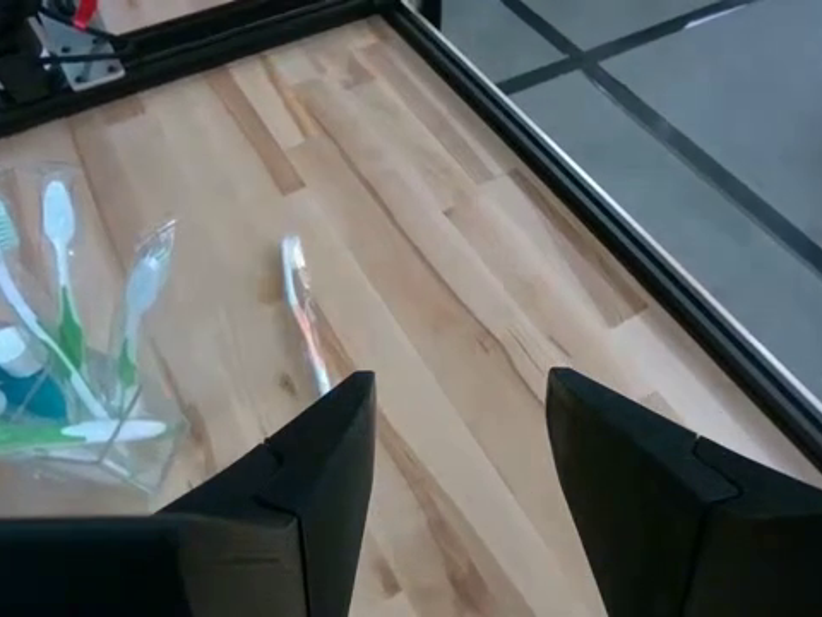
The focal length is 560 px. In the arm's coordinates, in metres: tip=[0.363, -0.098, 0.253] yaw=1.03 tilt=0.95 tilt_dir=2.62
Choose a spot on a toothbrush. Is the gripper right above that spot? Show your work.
Toothbrush: at (57, 206)
Going straight down, the gripper lands at: (449, 584)
Error right in the image ≈ -0.195 m
Error up in the image ≈ 0.150 m
Image right, in the arm's axes = (cos(yaw), sin(yaw)) = (cos(1.03), sin(1.03)) = (0.515, 0.857)
Image up, in the arm's axes = (-sin(yaw), cos(yaw)) = (-0.857, 0.515)
Move = error right × image right + error up × image up = -0.195 × (0.515, 0.857) + 0.150 × (-0.857, 0.515) = (-0.229, -0.090) m
Target = tip + move = (0.363, -0.098) + (-0.229, -0.090) = (0.134, -0.188) m
Distance to move = √((-0.229)² + (-0.090)²) = 0.246 m
Lined up (within 0.02 m)? 0.246 ≥ 0.02, so no
